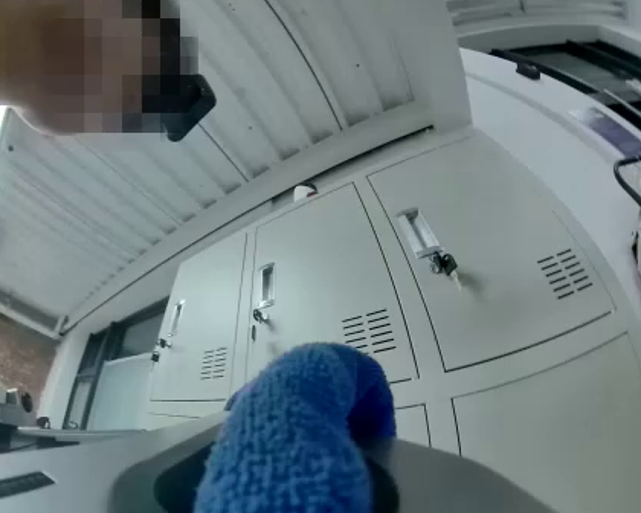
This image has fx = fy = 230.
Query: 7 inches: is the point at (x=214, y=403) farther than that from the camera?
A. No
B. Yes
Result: B.
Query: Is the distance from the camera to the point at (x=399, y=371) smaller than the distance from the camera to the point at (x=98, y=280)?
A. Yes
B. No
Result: A.
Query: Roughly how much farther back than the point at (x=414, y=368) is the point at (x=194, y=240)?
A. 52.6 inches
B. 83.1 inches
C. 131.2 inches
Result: A.
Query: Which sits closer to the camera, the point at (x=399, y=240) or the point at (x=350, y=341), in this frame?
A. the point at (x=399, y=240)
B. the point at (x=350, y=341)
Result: B.
